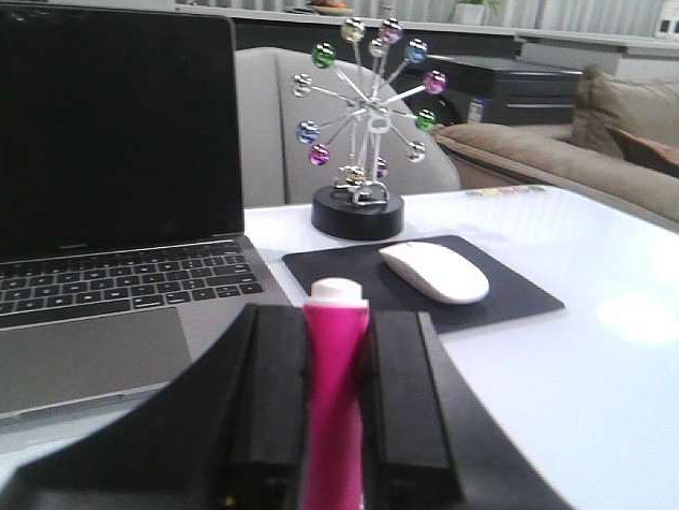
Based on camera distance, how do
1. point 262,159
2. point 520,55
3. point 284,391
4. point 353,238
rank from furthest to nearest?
point 520,55 > point 262,159 > point 353,238 > point 284,391

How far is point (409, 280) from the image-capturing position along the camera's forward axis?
0.466 metres

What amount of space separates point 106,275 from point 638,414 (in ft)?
1.306

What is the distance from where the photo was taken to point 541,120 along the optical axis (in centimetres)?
177.5

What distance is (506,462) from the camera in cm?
7.4

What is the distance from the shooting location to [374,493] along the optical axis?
8.1cm

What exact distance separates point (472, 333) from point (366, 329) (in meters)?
0.319

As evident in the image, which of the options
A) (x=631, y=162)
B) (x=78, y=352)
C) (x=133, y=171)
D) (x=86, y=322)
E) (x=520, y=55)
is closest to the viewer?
(x=78, y=352)

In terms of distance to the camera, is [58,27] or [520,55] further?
[520,55]

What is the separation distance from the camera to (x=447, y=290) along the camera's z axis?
1.420 ft

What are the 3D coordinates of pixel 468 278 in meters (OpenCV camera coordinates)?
(0.110, 0.020, 0.450)

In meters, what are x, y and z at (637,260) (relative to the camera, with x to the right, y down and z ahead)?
(0.318, 0.005, 0.567)

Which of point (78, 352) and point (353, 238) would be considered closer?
point (78, 352)

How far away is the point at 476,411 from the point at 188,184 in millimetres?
445

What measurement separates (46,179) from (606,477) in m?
0.456

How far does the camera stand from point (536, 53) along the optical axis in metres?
2.177

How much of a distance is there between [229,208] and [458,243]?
24.7 centimetres

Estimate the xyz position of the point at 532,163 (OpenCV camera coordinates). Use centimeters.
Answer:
(47.7, -22.6, 129.7)

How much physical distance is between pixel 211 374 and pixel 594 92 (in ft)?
5.382

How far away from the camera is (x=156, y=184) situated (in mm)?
477

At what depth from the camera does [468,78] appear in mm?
1746

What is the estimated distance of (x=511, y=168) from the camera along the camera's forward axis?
52.70 inches

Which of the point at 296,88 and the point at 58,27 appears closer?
the point at 58,27
